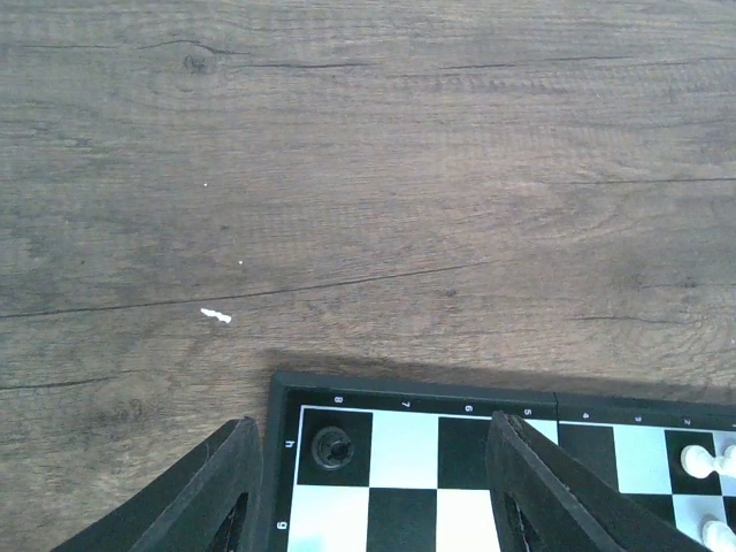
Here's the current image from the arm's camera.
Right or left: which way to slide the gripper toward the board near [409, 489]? right
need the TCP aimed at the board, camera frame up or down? down
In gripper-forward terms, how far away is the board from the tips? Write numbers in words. seven centimetres
